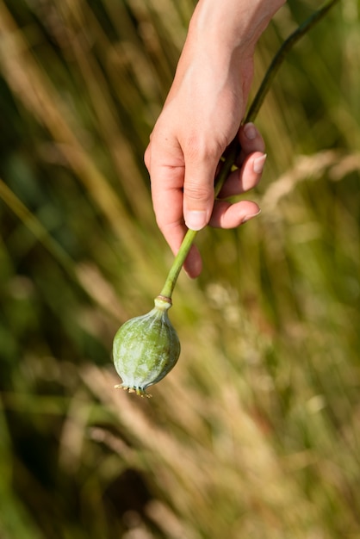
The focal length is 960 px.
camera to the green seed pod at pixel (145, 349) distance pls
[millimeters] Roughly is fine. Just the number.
580

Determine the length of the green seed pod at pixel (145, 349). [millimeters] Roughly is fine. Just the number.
61

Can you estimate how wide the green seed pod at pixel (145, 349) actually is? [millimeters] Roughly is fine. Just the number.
40

